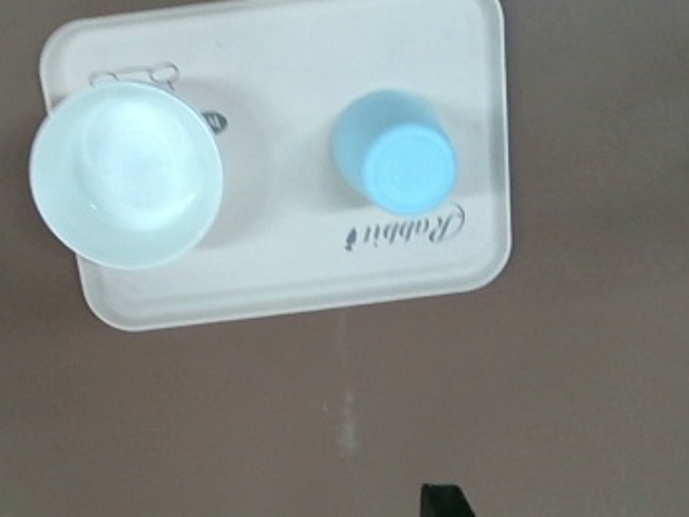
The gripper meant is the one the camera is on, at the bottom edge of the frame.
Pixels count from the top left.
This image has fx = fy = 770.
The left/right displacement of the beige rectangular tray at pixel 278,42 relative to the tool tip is 3 cm right.
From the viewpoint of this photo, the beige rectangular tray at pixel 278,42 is 51 cm away.
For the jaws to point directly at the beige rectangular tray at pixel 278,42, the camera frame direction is up.
